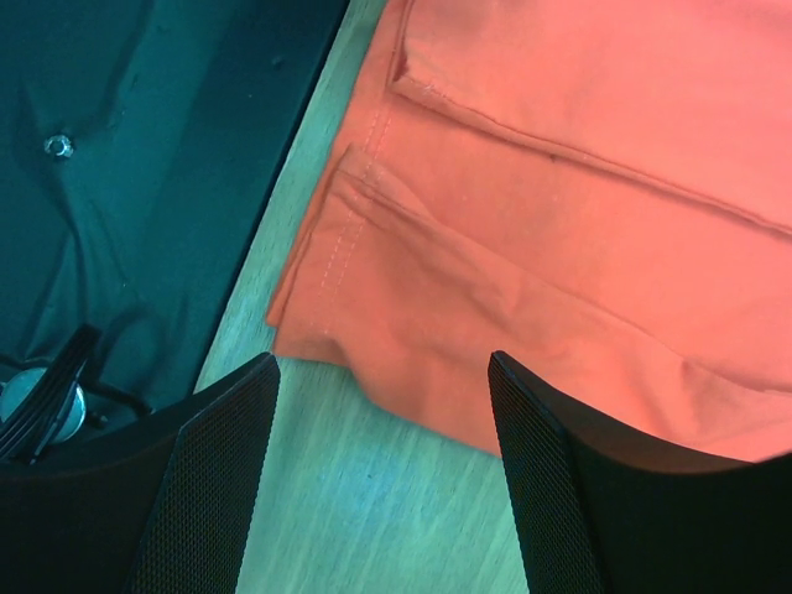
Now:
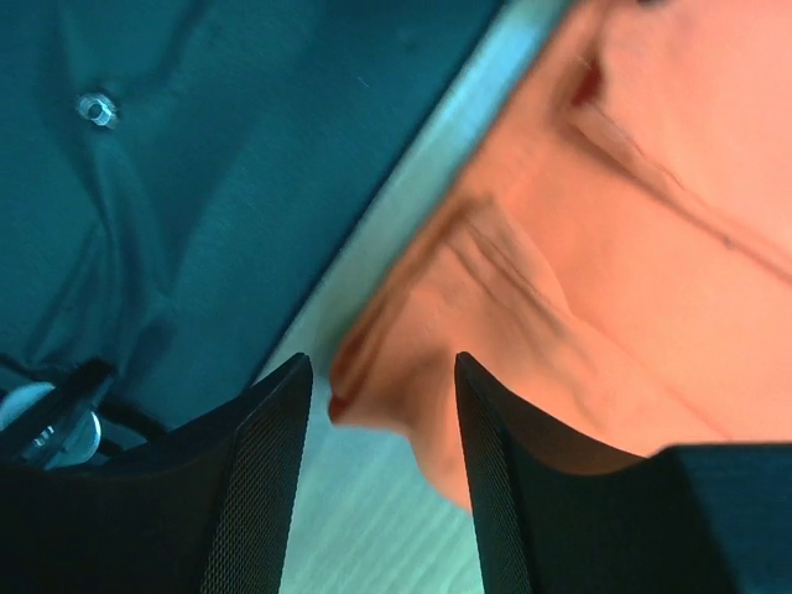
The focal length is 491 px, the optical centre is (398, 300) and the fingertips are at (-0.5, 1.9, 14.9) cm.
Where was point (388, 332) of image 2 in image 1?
[300, 268]
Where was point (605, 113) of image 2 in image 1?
[416, 79]
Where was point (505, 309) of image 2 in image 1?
[387, 232]
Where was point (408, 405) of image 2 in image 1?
[331, 326]
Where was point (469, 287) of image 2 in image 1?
[355, 220]
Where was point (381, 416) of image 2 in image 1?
[309, 343]
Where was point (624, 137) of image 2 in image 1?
[437, 95]
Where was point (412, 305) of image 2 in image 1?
[315, 244]
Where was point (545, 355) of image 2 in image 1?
[429, 262]
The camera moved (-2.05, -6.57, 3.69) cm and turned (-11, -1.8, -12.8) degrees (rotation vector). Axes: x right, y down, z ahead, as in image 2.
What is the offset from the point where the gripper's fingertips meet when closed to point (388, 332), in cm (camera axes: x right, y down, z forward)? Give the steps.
Match in image 1: (300, 268)
Lens distortion: small
Without the rotation = (300, 268) rotated by (11, 1.8, 12.8) degrees = (333, 152)
Shift in y = 152 − 332 = -180 px
Pixels from centre = 152 − 300 = -148 px
Depth = (focal length × move down − pixels from centre × move ahead) ÷ shift = (491 × (-6.57) − (-148) × 3.69) ÷ (-180) = (-3225.87 − (-546.12)) ÷ (-180) = -2679.75 ÷ (-180) = 14.9 cm
Right of the camera = (x − centre x) × depth ÷ focal length = (388 − 398) × 14.9 ÷ 491 = -0.3 cm
Down from the camera = (y − centre y) × depth ÷ focal length = (332 − 300) × 14.9 ÷ 491 = 1.0 cm
From the fingertips = (right, down, depth) − fingertips = (-0.3, 1.0, 14.9) − (-0.5, 1.9, 14.9) = (0.2, -0.9, 0.0) cm
Would closing now pinch that exact spot? maybe
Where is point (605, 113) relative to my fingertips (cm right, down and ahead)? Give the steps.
Match in image 1: (416, 79)
Lens distortion: small
Without the rotation = (416, 79) rotated by (11, 1.8, 12.8) degrees = (500, -34)
Shift in y = -34 − 113 = -147 px
Pixels from centre = -34 − 300 = -334 px
Depth = (focal length × move down − pixels from centre × move ahead) ÷ shift = (491 × (-6.57) − (-334) × 3.69) ÷ (-147) = (-3225.87 − (-1232.46)) ÷ (-147) = -1993.41 ÷ (-147) = 13.6 cm
Right of the camera = (x − centre x) × depth ÷ focal length = (605 − 398) × 13.6 ÷ 491 = 5.7 cm
Down from the camera = (y − centre y) × depth ÷ focal length = (113 − 300) × 13.6 ÷ 491 = -5.2 cm
From the fingertips = (right, down, depth) − fingertips = (5.7, -5.2, 13.6) − (-0.5, 1.9, 14.9) = (6.2, -7.1, -1.3) cm
Would closing now pinch that exact spot? no
